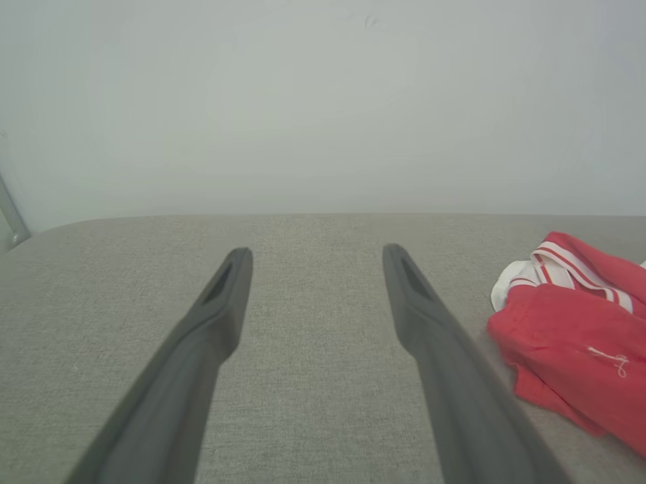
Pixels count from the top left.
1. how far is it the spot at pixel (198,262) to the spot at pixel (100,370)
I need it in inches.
5.5
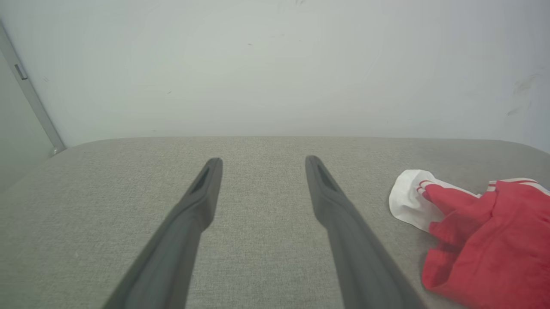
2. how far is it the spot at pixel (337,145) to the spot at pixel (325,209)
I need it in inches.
13.9
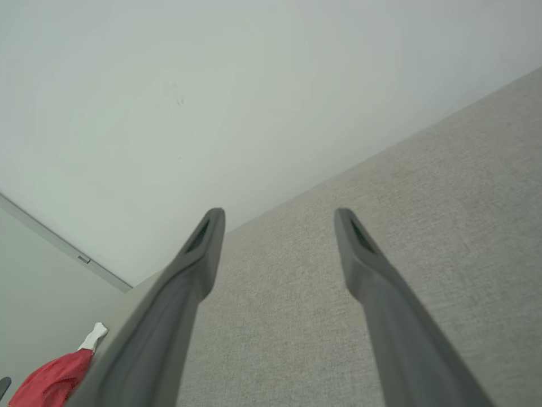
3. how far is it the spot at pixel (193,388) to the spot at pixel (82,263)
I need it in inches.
32.7
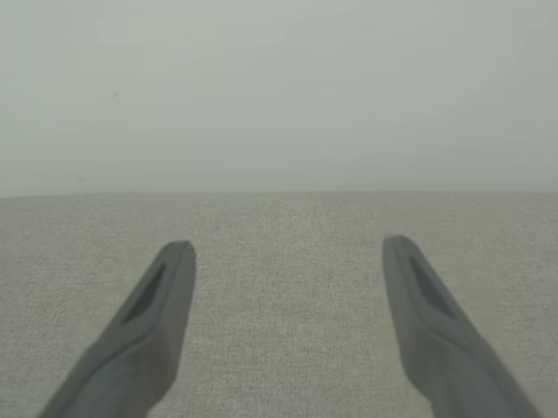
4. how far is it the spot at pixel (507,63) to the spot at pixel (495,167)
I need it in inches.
5.4
